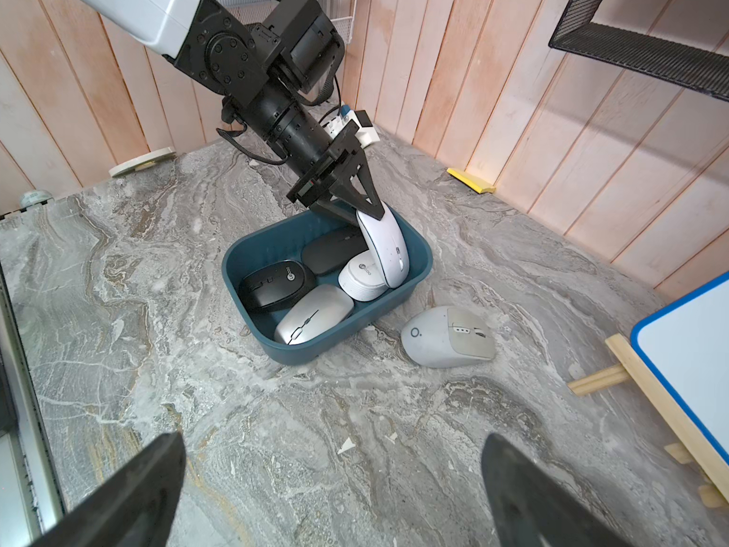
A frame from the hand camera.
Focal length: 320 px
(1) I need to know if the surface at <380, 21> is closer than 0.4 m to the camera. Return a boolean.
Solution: False
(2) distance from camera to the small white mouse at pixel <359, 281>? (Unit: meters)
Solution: 0.416 m
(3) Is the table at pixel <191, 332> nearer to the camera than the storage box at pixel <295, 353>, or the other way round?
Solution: The storage box
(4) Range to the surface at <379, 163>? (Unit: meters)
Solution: 0.649 m
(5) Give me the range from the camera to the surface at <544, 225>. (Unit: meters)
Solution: 0.606 m
